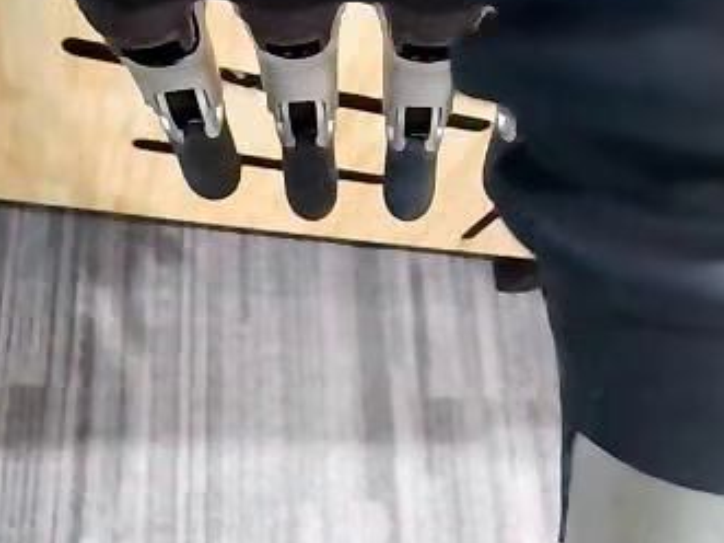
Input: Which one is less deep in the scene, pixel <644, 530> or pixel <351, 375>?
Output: Pixel <644, 530>
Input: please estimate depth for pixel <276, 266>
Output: 702 mm
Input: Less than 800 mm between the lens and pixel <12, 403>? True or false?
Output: True
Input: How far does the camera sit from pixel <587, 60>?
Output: 58 mm
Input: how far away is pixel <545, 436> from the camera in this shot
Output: 717 mm
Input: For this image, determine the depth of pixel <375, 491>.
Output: 628 mm
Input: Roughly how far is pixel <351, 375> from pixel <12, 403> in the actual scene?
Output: 308 mm
